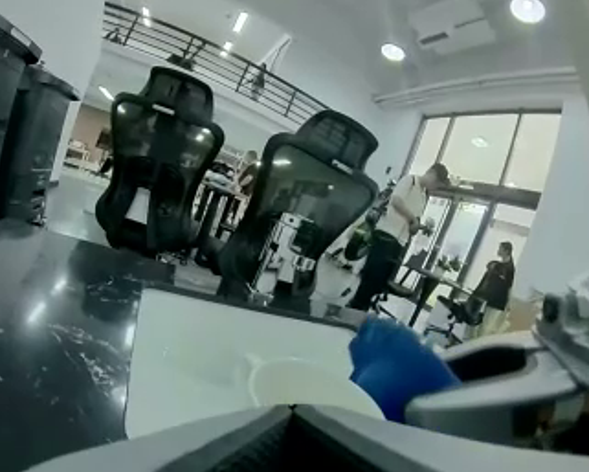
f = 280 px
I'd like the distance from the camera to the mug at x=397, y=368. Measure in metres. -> The depth is 0.152 m.
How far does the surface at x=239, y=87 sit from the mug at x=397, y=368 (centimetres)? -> They're about 630.8 cm apart.
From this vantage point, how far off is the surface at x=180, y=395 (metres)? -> 0.198 m, roughly.
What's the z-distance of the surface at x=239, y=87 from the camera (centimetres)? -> Roughly 546.3 cm.
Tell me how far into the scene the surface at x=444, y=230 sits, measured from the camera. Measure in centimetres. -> 523.0 cm or so.
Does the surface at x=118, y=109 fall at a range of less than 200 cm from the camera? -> Yes
